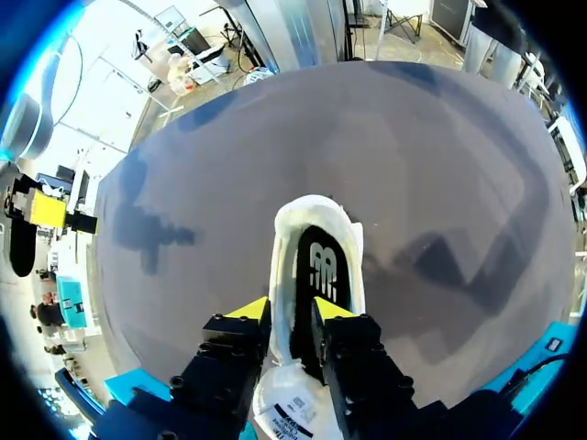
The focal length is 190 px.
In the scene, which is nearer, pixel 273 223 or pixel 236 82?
pixel 273 223

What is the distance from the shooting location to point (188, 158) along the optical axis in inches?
12.42

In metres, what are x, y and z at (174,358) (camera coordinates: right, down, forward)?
(-0.236, 0.270, 0.265)

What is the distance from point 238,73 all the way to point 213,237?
1.906 meters

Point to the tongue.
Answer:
(289, 407)

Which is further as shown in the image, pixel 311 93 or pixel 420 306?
pixel 311 93

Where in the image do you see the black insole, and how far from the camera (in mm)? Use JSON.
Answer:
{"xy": [316, 276], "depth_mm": 134}

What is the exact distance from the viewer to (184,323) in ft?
0.878

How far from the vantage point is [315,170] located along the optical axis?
249 millimetres

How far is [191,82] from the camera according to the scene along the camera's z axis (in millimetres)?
1449

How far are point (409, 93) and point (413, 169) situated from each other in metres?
0.153

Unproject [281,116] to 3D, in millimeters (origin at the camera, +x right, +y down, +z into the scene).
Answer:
(-18, -172, 276)

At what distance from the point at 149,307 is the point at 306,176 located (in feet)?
1.298

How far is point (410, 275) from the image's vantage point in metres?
0.199

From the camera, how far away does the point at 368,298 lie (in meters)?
0.208

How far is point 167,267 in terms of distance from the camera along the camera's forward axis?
29.2cm

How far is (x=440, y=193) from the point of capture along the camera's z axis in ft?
0.658

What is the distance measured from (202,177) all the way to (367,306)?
315 mm
